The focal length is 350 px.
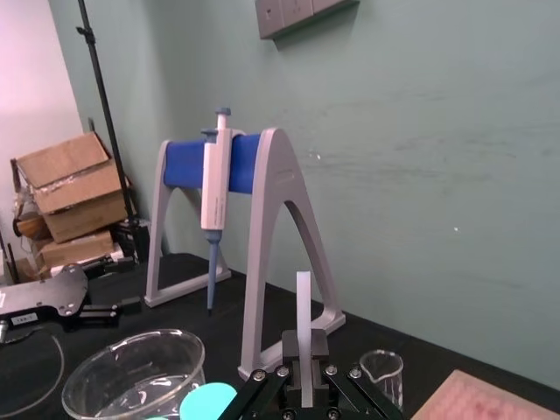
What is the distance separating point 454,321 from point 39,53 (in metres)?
2.596

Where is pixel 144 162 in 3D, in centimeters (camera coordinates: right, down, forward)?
(-64.3, -24.7, 159.2)

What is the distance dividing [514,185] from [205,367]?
529mm

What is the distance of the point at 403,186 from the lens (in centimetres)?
67.6

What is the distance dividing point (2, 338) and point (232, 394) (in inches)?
10.61

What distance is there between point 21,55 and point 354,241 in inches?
92.33

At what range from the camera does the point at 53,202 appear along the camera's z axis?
1.511m

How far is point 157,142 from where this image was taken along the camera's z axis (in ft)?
4.727

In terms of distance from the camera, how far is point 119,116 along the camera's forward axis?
1674 millimetres

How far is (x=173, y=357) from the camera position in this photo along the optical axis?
0.285m

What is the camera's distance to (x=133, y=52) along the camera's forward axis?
138.9 centimetres

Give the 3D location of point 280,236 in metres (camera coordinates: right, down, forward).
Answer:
(-0.009, 0.060, 0.987)

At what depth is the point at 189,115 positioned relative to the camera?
1195 mm

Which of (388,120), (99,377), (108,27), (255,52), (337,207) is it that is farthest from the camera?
(108,27)

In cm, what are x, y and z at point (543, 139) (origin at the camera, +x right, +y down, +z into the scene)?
(37.9, -11.1, 49.6)

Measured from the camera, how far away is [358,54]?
67.4cm

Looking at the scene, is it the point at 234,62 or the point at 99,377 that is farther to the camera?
the point at 234,62

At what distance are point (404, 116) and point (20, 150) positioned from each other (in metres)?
2.365

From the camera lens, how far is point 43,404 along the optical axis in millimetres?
387

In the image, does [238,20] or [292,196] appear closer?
[292,196]

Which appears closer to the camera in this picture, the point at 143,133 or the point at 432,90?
the point at 432,90

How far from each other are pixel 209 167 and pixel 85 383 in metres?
0.242

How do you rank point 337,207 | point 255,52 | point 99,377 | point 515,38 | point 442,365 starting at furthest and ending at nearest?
point 255,52, point 337,207, point 515,38, point 442,365, point 99,377
